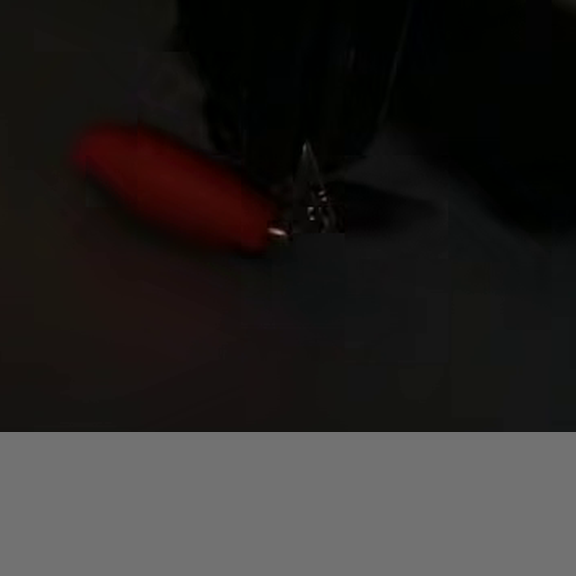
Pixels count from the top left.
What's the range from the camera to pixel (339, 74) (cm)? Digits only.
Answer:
8.3
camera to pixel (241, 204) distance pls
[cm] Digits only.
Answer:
13.0
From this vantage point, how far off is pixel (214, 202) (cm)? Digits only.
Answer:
13.4
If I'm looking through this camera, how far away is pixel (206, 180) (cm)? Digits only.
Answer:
13.3
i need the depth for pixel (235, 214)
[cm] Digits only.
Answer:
13.2
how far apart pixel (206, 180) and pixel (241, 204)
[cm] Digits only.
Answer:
1.0
